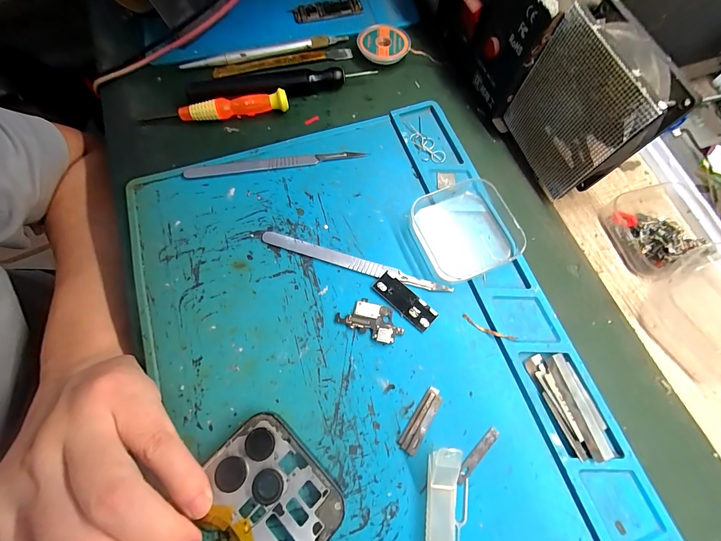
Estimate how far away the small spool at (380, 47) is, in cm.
27.0
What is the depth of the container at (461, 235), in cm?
21.0
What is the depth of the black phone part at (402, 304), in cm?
20.0
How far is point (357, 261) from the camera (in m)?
0.206
